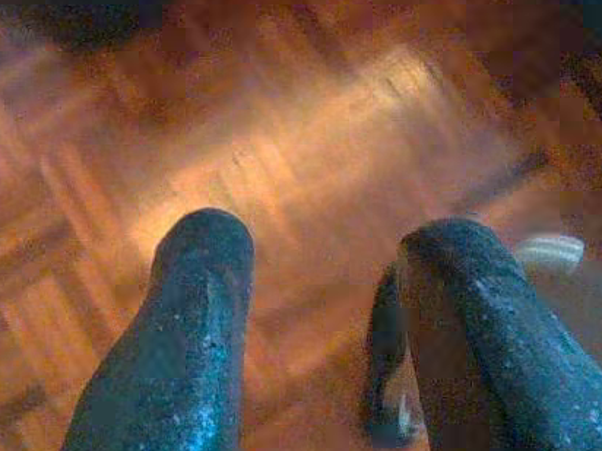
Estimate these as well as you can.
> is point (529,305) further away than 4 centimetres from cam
Yes.
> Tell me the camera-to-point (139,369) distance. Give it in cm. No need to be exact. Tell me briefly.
Looking through the camera, point (139,369) is about 6 centimetres away.
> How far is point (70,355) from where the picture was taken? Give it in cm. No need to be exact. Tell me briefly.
In camera coordinates, point (70,355) has a depth of 65 centimetres.
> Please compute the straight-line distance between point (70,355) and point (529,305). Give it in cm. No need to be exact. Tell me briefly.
A straight line from point (70,355) to point (529,305) would be 66 centimetres long.
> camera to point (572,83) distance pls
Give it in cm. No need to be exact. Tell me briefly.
Point (572,83) lies at roughly 65 centimetres from the camera.
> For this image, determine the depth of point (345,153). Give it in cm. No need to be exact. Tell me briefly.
Point (345,153) lies at roughly 65 centimetres from the camera.
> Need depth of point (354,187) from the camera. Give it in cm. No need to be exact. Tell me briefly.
The camera is separated from point (354,187) by 65 centimetres.
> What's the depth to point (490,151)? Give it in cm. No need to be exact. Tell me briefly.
Looking through the camera, point (490,151) is about 64 centimetres away.
